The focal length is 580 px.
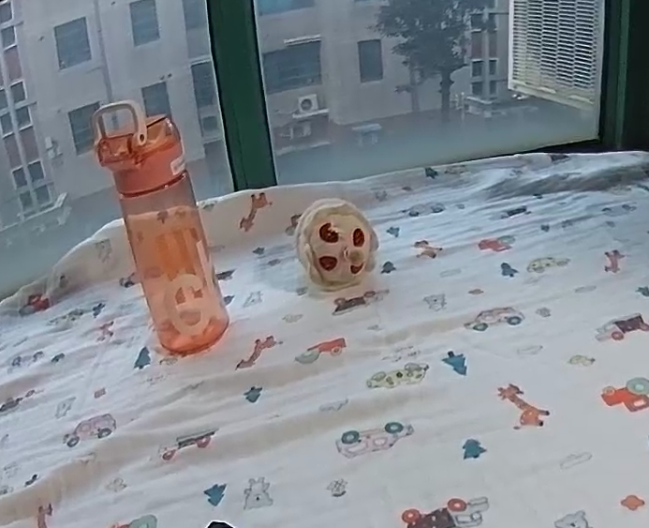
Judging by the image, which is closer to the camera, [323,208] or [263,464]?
[263,464]

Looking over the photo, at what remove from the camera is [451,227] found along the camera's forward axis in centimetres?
69.6

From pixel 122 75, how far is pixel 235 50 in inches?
5.78

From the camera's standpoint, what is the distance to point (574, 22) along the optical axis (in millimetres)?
821

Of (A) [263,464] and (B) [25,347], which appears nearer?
(A) [263,464]

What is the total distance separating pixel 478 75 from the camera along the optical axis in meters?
0.820

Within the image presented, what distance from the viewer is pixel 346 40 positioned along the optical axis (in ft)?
2.435

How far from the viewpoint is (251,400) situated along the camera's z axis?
460 millimetres

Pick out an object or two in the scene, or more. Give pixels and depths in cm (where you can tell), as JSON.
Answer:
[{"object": "orange water bottle", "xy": [167, 238]}, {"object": "patterned cloth", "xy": [438, 416], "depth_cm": 40.1}, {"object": "small round toy", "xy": [337, 248], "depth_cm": 56.6}]

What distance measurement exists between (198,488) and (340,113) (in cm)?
55.1

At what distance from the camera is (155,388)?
500mm

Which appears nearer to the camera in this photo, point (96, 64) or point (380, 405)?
point (380, 405)

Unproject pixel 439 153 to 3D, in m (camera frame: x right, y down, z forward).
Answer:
(0.167, -0.170, 0.856)

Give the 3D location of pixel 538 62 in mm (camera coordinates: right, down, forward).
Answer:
(317, -332, 839)

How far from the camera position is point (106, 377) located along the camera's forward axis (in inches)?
21.01

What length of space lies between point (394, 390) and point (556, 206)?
1.336 feet

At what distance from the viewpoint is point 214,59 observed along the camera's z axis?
0.694 metres

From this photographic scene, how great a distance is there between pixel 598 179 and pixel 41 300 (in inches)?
31.09
